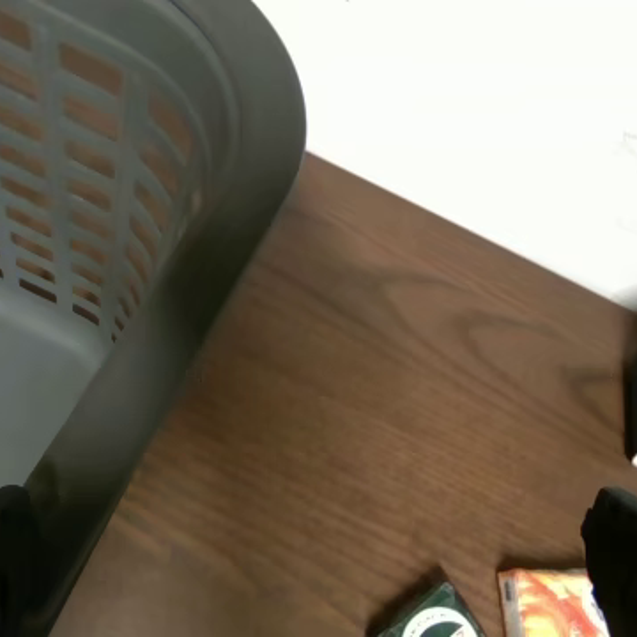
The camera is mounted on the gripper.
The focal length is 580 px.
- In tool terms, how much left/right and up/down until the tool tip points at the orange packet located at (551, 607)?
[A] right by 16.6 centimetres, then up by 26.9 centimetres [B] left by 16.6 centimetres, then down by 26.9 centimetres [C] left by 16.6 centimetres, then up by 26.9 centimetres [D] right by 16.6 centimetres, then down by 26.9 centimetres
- [D] right by 16.6 centimetres, then down by 26.9 centimetres
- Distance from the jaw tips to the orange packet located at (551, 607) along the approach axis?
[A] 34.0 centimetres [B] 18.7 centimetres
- [B] 18.7 centimetres
